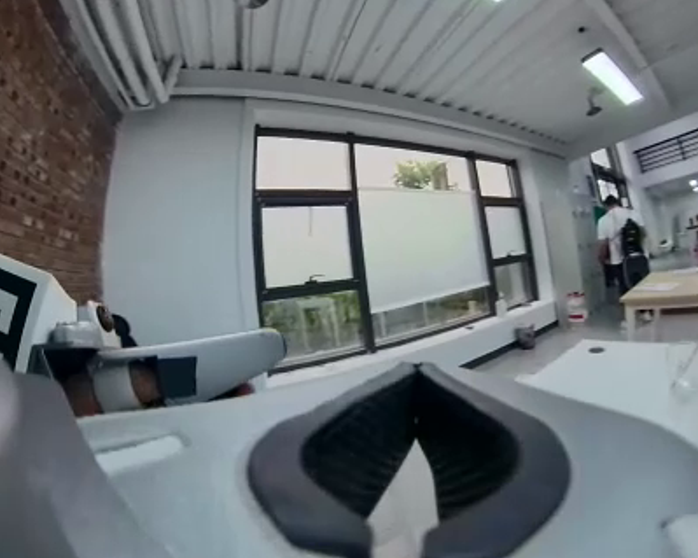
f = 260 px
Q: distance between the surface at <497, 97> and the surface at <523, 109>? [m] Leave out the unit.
0.54

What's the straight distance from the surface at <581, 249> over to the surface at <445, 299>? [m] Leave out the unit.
1.95

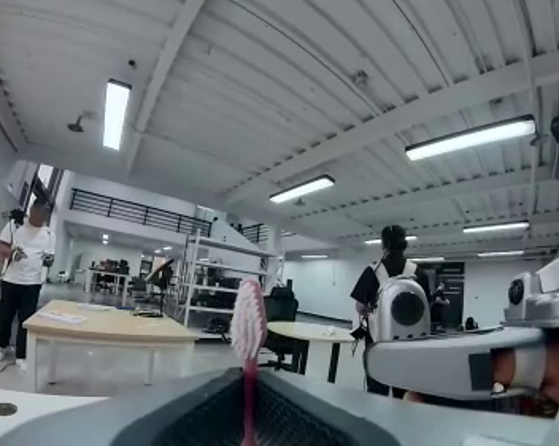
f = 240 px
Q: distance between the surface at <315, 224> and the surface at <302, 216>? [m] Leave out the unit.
0.42

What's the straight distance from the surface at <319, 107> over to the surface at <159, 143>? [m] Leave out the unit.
2.13

